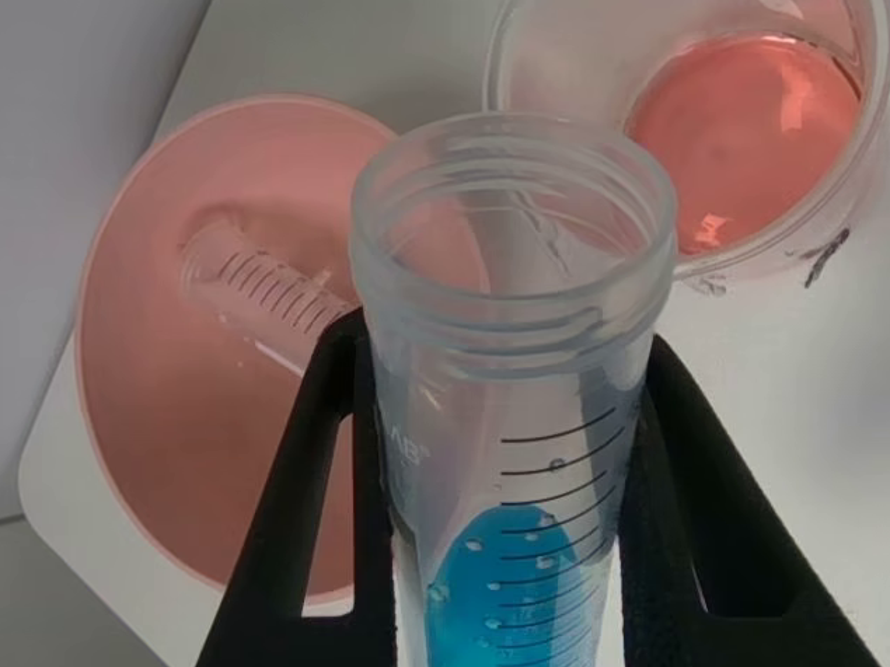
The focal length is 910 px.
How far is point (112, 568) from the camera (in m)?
0.41
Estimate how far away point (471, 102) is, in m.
0.32
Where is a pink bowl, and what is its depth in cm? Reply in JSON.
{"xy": [182, 394], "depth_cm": 32.6}
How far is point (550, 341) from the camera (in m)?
0.09
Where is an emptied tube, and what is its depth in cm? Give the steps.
Location: (271, 303)
Edges: (231, 329), (281, 259)
Size in the image = √((281 - 231)² + (329 - 259)²) = 86 px
True size ≈ 2.8 cm
Depth = focal length · true size / size in the image = 910 · 2.8 / 86 = 29.6 cm
